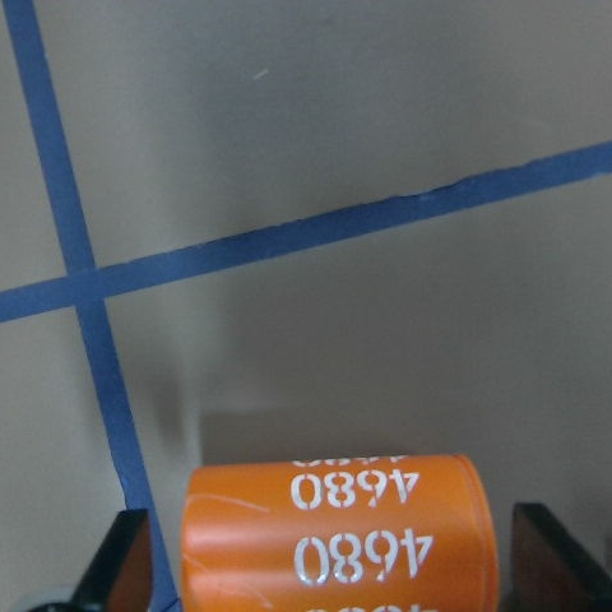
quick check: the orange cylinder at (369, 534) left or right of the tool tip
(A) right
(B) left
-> (A)
